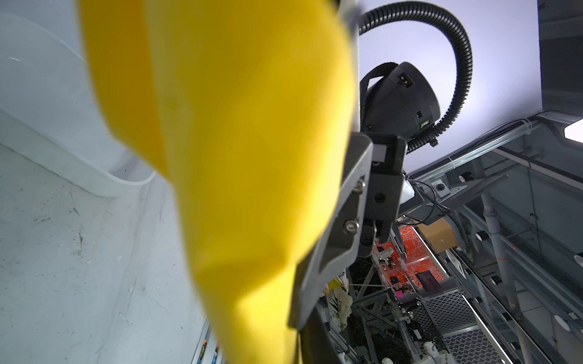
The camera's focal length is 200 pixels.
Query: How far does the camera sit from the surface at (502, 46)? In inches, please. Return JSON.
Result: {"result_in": 22.0}
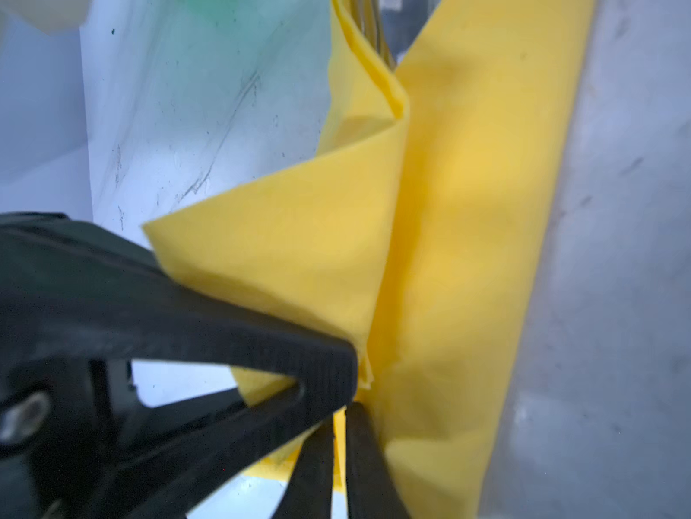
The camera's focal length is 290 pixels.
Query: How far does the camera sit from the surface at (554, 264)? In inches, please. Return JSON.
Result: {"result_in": 2.8}
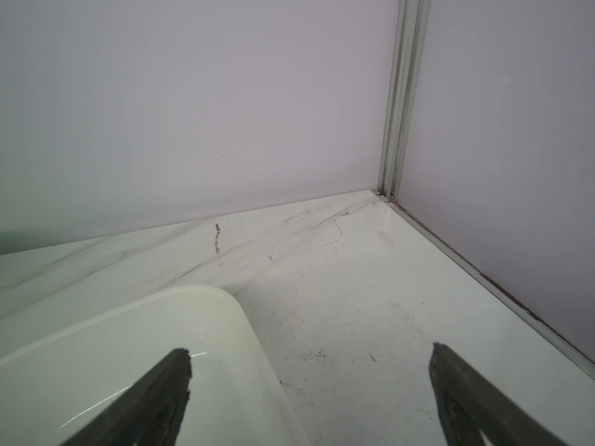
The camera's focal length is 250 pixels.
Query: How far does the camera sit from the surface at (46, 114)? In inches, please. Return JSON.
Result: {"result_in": 12.5}
